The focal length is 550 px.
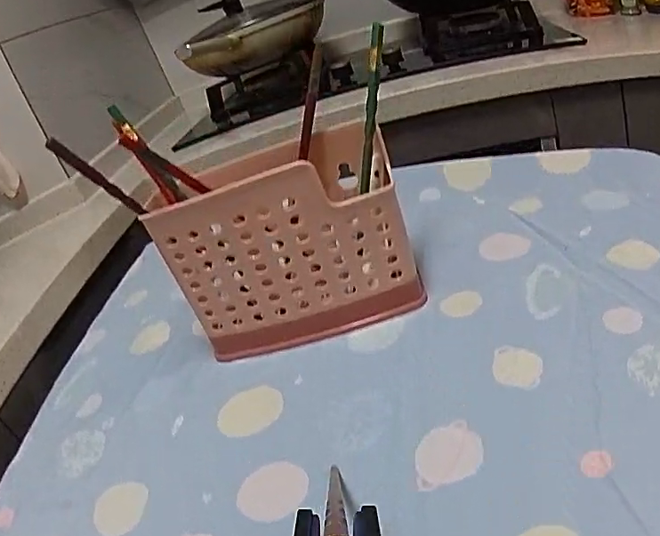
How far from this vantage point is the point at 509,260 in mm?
452

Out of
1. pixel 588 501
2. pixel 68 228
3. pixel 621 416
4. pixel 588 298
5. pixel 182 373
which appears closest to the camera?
pixel 588 501

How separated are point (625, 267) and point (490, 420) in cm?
19.0

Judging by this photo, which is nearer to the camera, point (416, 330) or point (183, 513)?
point (183, 513)

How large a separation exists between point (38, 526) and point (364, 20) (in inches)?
50.63

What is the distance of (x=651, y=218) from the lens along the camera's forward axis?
1.465 ft

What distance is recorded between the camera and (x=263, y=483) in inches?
12.98

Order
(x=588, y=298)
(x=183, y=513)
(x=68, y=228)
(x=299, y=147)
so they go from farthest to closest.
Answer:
(x=68, y=228)
(x=299, y=147)
(x=588, y=298)
(x=183, y=513)

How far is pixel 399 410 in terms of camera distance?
1.138 feet

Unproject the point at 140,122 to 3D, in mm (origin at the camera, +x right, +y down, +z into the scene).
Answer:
(-438, -361, 1225)

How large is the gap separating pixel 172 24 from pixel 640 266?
1317 millimetres

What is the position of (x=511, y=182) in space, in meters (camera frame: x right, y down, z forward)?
(0.189, -0.097, 0.563)

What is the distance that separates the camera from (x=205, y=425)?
1.301 ft

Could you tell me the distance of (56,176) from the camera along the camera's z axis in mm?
934

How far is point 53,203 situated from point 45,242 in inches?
5.56

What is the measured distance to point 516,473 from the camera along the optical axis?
276 millimetres

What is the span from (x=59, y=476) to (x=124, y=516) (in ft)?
0.334

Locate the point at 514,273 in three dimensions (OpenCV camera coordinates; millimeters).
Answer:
(150, 0, 434)

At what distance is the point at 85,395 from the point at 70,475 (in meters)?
0.103

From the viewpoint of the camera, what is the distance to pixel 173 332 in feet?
1.714

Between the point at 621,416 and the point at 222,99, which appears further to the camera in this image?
the point at 222,99

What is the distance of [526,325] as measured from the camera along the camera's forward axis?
376mm

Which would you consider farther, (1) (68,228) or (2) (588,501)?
(1) (68,228)
